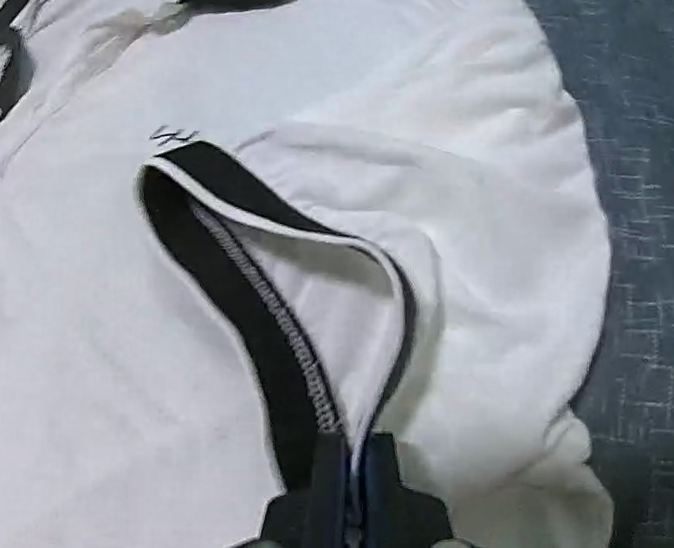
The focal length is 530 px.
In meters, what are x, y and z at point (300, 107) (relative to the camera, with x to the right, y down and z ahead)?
(-0.014, -0.062, 0.193)

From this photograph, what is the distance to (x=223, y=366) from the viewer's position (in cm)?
14.5

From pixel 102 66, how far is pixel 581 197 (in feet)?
0.72

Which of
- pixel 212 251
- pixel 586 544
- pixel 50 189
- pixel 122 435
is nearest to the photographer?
pixel 586 544

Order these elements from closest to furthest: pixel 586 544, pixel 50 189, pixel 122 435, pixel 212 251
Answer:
pixel 586 544 → pixel 122 435 → pixel 212 251 → pixel 50 189

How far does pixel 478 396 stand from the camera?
135 mm

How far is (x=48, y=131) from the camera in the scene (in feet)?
0.69

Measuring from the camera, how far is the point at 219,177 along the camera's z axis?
16.9cm

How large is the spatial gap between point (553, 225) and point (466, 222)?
2.9 centimetres

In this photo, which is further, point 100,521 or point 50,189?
point 50,189

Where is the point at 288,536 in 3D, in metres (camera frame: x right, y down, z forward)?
(-0.008, 0.044, 0.082)

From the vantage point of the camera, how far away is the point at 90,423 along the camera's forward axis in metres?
0.14

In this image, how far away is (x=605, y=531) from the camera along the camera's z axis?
0.390ft

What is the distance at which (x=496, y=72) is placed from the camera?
185 millimetres

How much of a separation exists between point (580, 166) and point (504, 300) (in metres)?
0.07

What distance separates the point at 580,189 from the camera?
0.556 feet

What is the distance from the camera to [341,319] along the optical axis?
148 millimetres

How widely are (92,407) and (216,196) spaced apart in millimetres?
75

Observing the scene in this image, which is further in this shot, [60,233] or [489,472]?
[60,233]

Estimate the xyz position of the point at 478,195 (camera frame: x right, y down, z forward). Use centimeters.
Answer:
(4.3, -2.4, 16.0)

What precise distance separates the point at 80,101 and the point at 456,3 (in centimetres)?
17.5

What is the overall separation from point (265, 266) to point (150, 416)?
5.5 cm
